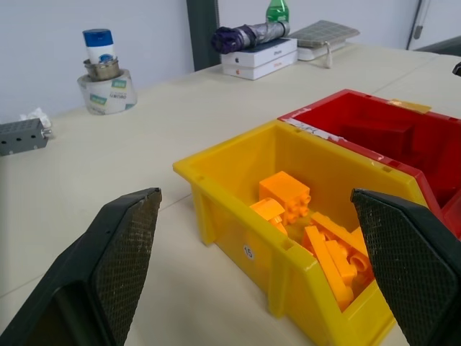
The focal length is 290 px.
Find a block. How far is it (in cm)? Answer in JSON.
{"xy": [281, 187], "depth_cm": 27.0}
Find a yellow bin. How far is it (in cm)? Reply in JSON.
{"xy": [301, 279], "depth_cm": 14.7}
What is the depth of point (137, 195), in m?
0.089
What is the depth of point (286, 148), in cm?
28.2
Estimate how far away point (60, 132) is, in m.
0.484
